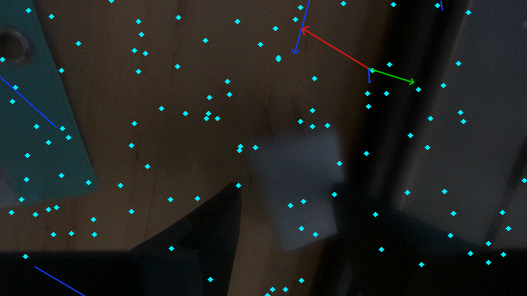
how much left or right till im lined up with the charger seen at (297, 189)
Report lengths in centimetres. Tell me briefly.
My estimate is 0.3 cm right.
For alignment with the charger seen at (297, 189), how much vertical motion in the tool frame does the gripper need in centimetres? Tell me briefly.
0.3 cm up in the wrist view.
